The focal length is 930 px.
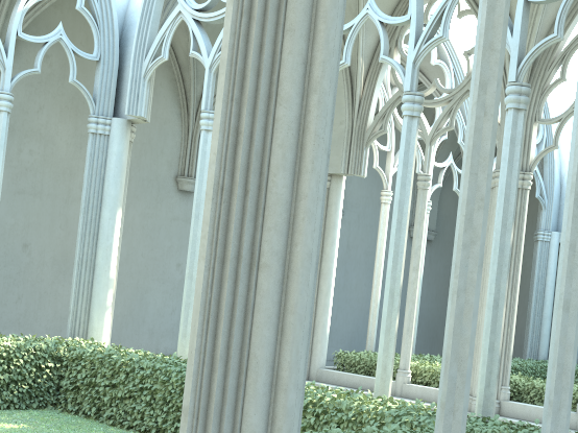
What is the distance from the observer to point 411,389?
48.6 feet

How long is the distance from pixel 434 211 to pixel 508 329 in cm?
1204

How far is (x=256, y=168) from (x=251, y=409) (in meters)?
1.06

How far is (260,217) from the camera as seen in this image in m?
4.10

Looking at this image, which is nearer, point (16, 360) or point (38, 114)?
point (16, 360)

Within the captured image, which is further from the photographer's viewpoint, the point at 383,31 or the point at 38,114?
the point at 38,114

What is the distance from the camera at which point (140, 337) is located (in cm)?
1912

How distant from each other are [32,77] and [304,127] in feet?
46.8

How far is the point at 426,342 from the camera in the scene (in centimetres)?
2587

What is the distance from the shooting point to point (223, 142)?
4.11m

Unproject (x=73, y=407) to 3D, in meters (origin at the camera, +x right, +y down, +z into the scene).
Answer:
(-2.66, 2.37, 11.55)

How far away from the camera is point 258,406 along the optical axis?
4.02 m

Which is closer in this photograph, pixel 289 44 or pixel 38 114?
pixel 289 44

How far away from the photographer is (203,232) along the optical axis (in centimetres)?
409

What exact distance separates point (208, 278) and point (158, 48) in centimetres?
942

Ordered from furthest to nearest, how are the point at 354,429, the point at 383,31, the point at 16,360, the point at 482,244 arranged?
the point at 16,360, the point at 383,31, the point at 354,429, the point at 482,244

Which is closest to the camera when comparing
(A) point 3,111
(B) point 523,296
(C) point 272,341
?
(C) point 272,341

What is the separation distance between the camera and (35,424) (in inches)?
414

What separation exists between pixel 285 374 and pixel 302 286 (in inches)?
15.4

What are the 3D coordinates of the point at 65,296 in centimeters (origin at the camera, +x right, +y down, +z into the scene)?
(-424, 154, 1792)

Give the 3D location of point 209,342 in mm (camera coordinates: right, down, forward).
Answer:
(-347, 550, 4038)

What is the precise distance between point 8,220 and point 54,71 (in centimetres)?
291

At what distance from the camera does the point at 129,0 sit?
47.0 ft
